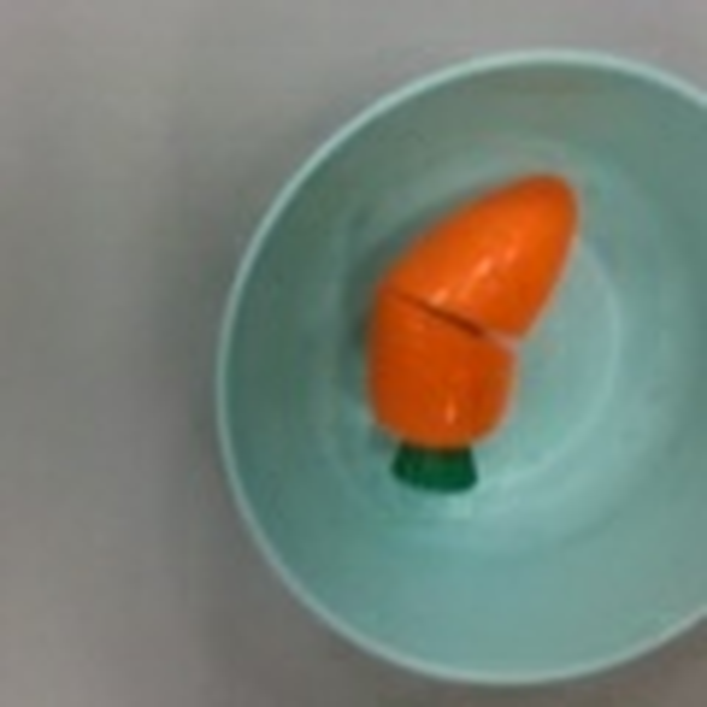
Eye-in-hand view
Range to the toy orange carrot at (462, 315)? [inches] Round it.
Estimated at 8 inches.

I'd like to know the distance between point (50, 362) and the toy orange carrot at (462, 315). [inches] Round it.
I'd say 4 inches.

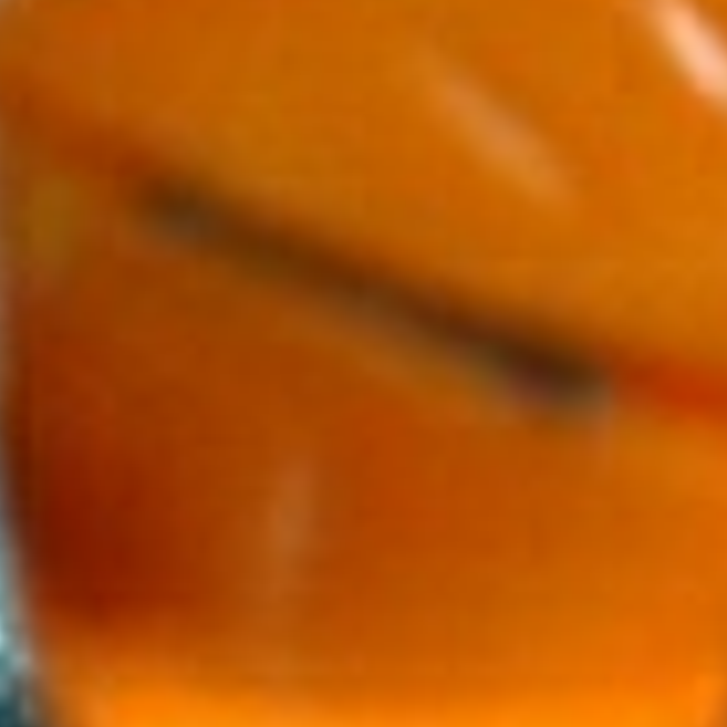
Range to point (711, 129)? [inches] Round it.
Estimated at 2 inches.

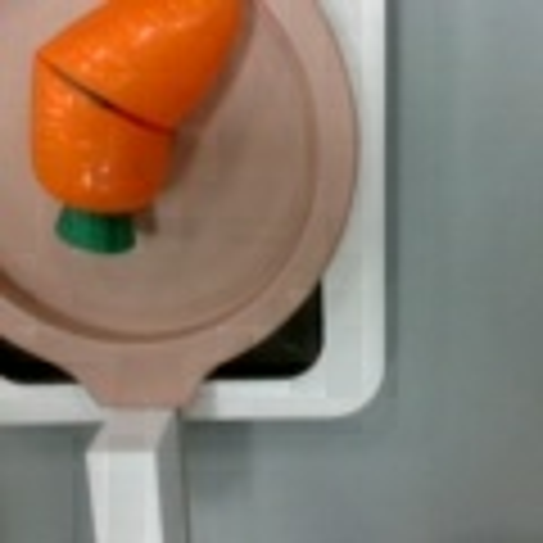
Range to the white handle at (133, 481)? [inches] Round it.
Estimated at 8 inches.

